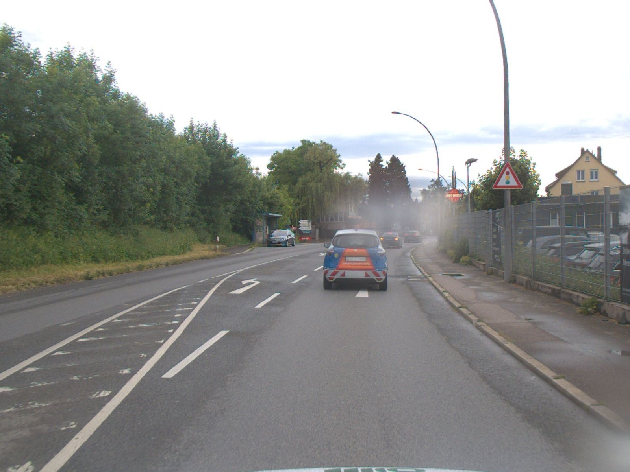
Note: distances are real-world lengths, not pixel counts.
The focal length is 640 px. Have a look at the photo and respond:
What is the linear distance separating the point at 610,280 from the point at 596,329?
5.99 feet

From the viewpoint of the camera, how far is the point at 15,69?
62.8ft

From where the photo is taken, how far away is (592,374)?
6484 mm

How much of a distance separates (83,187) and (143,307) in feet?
50.8

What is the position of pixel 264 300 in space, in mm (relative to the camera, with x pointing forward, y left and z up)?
(13901, 1093, -1336)

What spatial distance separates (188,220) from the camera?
43.0 m

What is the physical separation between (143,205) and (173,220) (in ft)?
15.6

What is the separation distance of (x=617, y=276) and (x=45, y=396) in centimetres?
880

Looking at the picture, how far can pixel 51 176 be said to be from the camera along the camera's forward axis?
77.0 feet

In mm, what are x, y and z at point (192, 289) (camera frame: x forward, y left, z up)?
(16283, 3105, -1293)

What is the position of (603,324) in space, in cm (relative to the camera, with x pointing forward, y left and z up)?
(967, -447, -131)

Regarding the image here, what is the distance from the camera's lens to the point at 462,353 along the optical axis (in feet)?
26.9

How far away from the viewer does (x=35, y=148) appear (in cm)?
2178

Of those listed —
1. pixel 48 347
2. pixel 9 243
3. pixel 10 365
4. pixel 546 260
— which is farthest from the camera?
pixel 9 243

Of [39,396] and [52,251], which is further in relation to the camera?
[52,251]

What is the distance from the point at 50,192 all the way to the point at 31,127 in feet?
10.3

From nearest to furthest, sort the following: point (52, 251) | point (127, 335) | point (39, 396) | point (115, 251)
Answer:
point (39, 396) < point (127, 335) < point (52, 251) < point (115, 251)

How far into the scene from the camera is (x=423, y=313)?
11970 mm

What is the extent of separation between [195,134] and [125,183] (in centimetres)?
2021

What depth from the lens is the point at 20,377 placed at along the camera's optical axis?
6.70 meters

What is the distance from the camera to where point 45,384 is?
628 centimetres

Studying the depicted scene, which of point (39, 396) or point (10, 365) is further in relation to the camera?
point (10, 365)

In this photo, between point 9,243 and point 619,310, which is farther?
point 9,243
